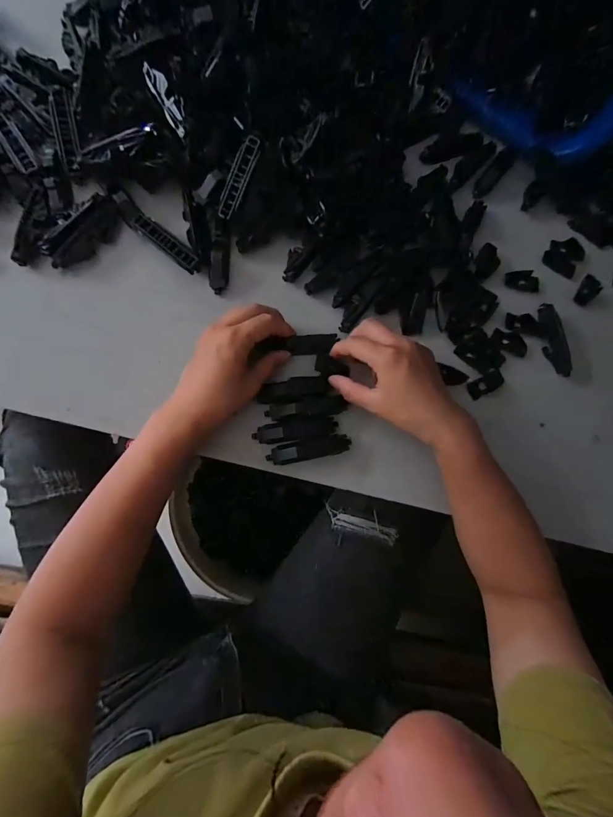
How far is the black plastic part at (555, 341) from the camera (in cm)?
39.9
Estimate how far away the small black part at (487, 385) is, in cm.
38.7
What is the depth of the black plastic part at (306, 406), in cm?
35.7
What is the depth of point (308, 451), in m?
0.346
